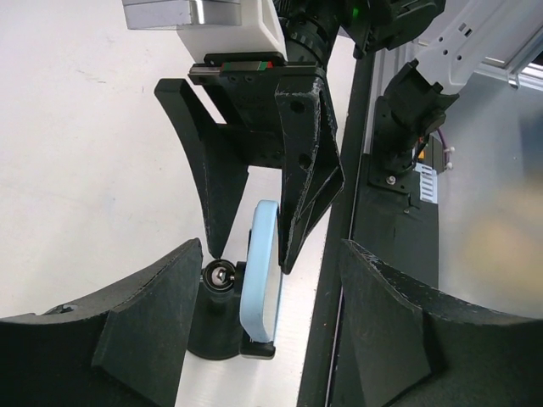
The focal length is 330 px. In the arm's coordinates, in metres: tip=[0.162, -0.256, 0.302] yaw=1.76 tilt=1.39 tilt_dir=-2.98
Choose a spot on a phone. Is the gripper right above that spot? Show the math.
Phone: pixel (260, 276)
Where the gripper would land: (262, 268)
Gap right in the picture ≈ -0.001 m
Gap up in the picture ≈ -0.005 m
Picture right, in the arm's axes = (cos(yaw), sin(yaw)) = (cos(1.76), sin(1.76)) = (-0.188, 0.982)
Picture up, in the arm's axes = (-sin(yaw), cos(yaw)) = (-0.982, -0.188)
Move = gap right * picture right + gap up * picture up = -0.001 * (-0.188, 0.982) + (-0.005) * (-0.982, -0.188) = (0.005, 0.000) m
New position = tip + move = (0.162, -0.256) + (0.005, 0.000) = (0.167, -0.256) m
Length of the move = sqrt(0.005^2 + 0.000^2) = 0.005 m
Lined up (within 0.02 m)? 0.005 < 0.02, so yes
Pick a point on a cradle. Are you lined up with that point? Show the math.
Cradle: pixel (259, 347)
Where the gripper would land: (262, 268)
Gap right in the picture ≈ 0.006 m
Gap up in the picture ≈ -0.032 m
Picture right, in the arm's axes = (cos(yaw), sin(yaw)) = (cos(1.76), sin(1.76)) = (-0.188, 0.982)
Picture up, in the arm's axes = (-sin(yaw), cos(yaw)) = (-0.982, -0.188)
Move = gap right * picture right + gap up * picture up = 0.006 * (-0.188, 0.982) + (-0.032) * (-0.982, -0.188) = (0.030, 0.012) m
New position = tip + move = (0.162, -0.256) + (0.030, 0.012) = (0.192, -0.244) m
Length of the move = sqrt(0.030^2 + 0.012^2) = 0.032 m
Lined up (within 0.02 m)? 0.032 >= 0.02, so no
